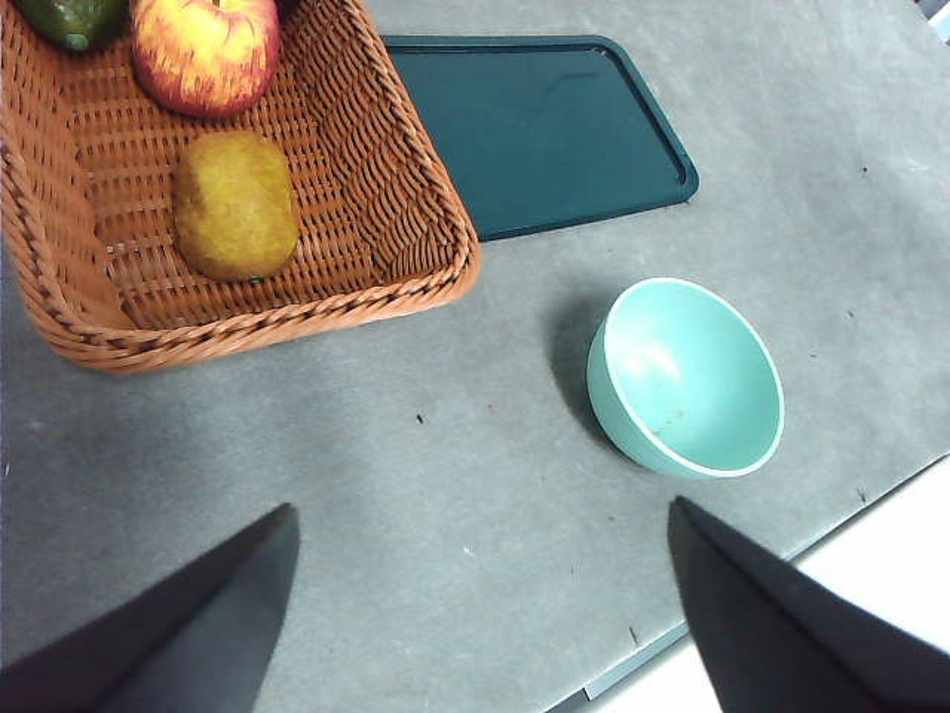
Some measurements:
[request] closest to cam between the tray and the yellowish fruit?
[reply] The yellowish fruit.
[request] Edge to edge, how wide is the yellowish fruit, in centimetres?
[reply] ~5.2 centimetres.
